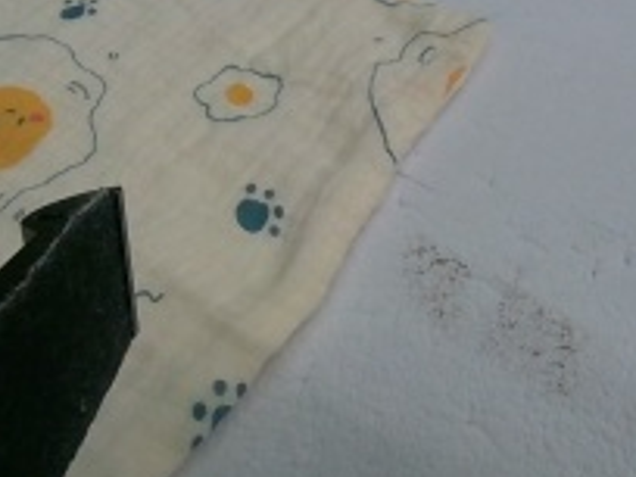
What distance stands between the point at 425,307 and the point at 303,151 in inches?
2.50

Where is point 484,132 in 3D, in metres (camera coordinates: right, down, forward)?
(0.052, -0.033, 0.208)

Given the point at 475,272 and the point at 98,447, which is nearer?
the point at 98,447

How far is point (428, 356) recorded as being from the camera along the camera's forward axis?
0.161 m

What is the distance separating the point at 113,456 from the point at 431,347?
0.075 meters

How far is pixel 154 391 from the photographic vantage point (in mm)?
157

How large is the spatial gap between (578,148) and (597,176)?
12 millimetres

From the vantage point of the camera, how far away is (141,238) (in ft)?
0.605

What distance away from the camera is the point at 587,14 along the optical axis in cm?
24.7

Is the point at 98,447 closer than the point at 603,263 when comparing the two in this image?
Yes

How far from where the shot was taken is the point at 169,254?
0.595ft

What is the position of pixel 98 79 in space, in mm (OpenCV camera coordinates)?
(-74, -54, 227)

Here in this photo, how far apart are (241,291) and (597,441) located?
0.089 meters

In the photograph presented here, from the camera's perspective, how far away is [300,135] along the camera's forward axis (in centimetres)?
20.9

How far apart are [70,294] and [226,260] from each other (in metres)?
0.095

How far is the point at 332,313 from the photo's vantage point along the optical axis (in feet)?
0.555

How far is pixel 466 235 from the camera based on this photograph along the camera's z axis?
0.603 feet

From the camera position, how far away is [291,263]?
17.9cm

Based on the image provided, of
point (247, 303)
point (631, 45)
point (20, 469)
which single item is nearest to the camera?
point (20, 469)

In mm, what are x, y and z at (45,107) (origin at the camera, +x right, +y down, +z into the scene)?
(-88, -42, 218)

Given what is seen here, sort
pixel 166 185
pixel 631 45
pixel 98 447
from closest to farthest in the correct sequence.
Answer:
pixel 98 447 < pixel 166 185 < pixel 631 45

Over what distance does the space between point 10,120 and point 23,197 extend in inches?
1.41

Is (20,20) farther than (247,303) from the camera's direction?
Yes
